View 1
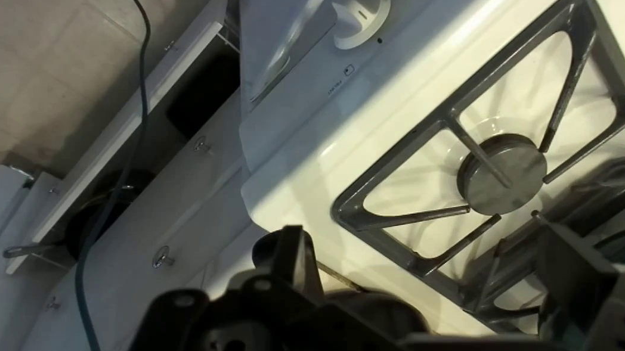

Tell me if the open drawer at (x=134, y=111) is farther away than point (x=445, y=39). Yes
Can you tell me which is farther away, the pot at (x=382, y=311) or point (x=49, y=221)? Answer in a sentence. Point (x=49, y=221) is the farther one.
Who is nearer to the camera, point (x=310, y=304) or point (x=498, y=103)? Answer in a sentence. Point (x=310, y=304) is nearer the lens.
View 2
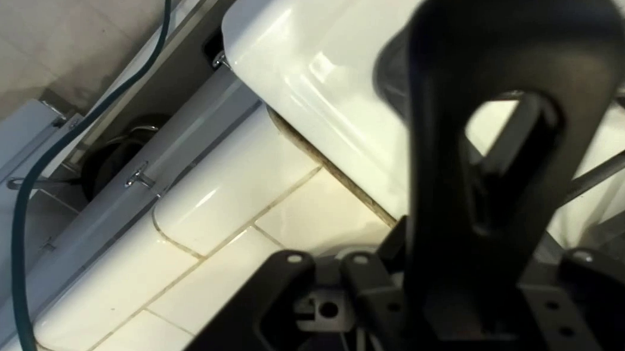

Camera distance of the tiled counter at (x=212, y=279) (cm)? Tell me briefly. Maybe 29.0cm.
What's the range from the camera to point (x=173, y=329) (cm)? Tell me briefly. Estimated at 32.2cm.
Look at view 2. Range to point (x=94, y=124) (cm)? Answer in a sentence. That's 99.4cm.
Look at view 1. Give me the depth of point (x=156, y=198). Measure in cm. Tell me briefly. 81.4cm from the camera.
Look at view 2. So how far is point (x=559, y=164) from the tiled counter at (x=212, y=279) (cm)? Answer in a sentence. It's about 25.1cm.
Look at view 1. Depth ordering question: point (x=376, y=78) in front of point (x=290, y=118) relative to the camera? Yes
